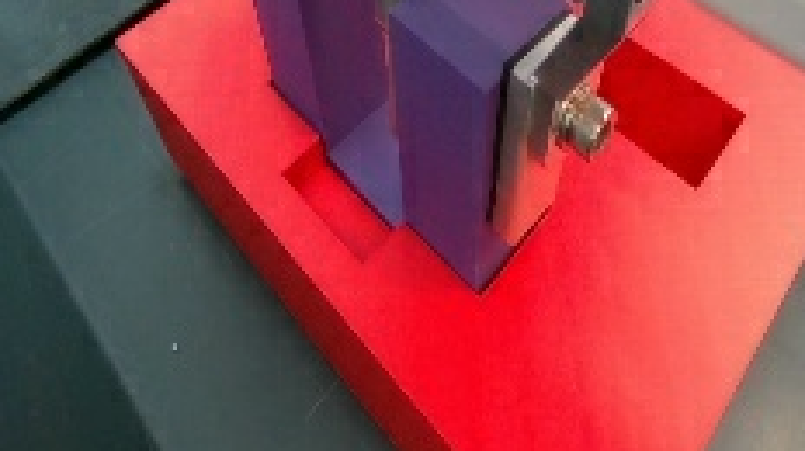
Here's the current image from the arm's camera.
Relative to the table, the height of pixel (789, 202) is 53 millimeters.
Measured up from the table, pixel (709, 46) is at 54 millimeters.
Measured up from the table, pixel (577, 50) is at 110 millimeters.
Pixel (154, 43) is 54 millimeters above the table.
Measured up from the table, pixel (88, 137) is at 0 millimeters.
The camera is 184 millimeters above the table.
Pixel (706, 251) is 53 millimeters above the table.
